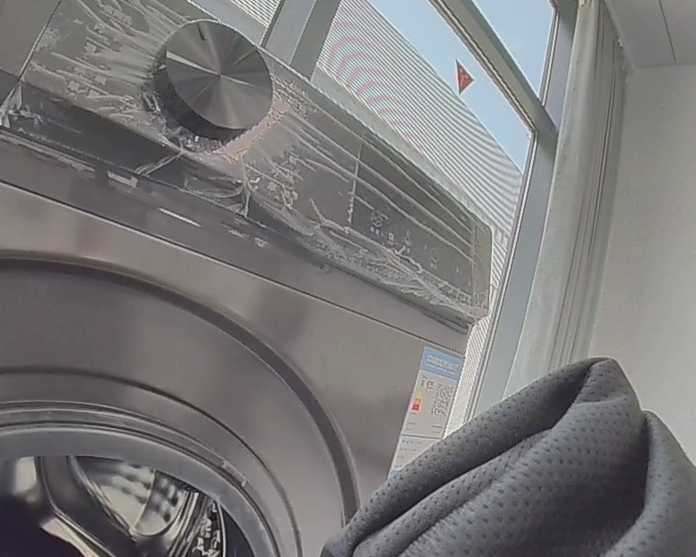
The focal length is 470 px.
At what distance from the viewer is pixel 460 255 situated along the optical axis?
1.240ft

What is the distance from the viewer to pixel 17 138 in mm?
164

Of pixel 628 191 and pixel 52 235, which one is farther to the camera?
pixel 628 191

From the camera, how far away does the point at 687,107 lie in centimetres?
227.1

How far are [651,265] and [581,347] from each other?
2.023 ft

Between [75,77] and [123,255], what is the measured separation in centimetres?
8.0

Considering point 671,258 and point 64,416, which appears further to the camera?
point 671,258

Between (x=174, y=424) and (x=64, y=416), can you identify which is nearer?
(x=64, y=416)

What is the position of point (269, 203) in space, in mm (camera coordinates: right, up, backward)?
(-41, 40, -243)

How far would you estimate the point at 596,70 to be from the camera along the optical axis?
2076mm

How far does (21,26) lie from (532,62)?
238.1 cm

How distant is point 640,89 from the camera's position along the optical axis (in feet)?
8.097

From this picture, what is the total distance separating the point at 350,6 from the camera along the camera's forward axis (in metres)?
1.278

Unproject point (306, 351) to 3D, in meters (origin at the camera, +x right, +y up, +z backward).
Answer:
(-0.025, -0.044, -0.280)

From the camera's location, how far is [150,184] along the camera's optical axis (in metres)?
0.204

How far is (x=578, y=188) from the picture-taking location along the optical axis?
194.2 centimetres

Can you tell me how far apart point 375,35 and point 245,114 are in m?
1.324

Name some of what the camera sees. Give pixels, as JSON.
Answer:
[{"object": "garment", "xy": [520, 547]}]
